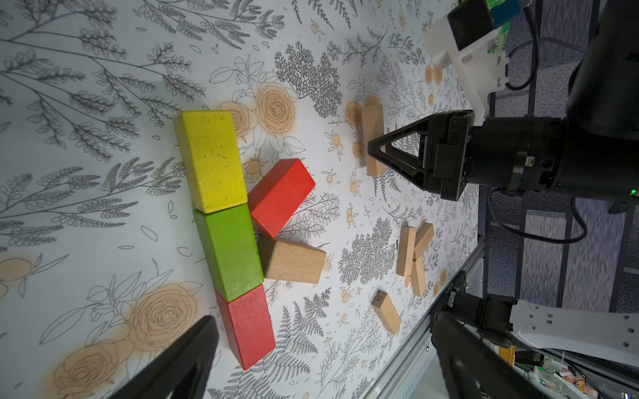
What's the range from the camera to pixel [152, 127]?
approximately 14.4 centimeters
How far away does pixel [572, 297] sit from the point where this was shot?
approximately 61.4 centimeters
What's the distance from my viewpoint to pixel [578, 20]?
approximately 50.5 centimeters
